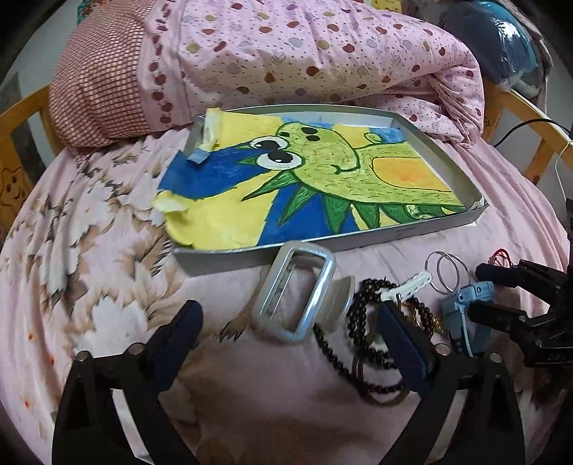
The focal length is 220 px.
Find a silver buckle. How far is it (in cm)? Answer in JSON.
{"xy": [331, 297], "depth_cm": 14.7}
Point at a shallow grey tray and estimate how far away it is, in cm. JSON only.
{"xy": [196, 262], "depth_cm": 14.7}
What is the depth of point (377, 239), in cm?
17.3
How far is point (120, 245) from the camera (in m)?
0.166
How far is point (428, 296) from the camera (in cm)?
15.8
